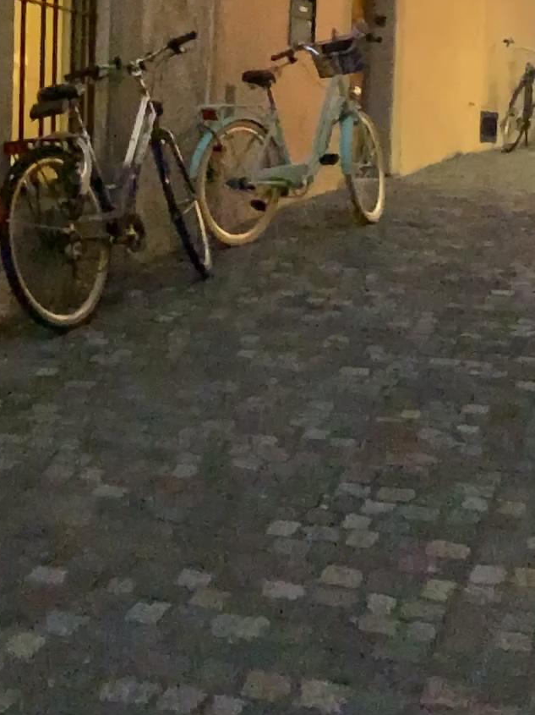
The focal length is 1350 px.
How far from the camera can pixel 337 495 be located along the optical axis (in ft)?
11.3

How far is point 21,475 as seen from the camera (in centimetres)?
356

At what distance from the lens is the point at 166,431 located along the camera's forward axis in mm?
3902

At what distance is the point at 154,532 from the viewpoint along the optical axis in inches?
126

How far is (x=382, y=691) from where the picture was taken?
251 centimetres

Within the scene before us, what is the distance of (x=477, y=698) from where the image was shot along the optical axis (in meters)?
2.49

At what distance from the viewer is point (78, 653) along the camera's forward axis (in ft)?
8.63

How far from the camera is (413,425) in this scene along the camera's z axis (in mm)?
3929
